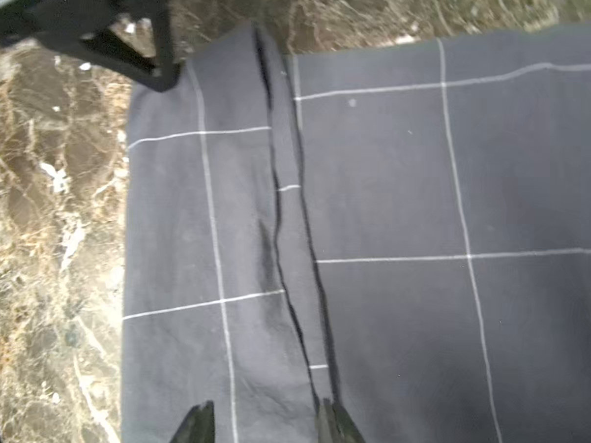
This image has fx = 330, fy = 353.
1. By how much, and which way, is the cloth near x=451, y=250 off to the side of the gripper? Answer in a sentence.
Compared with the fingertips, the cloth near x=451, y=250 sits off to the side by 104 mm right.
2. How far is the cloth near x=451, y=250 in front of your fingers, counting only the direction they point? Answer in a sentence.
Measured along the approach axis, the fingertips are short of the cloth near x=451, y=250 by 97 mm.
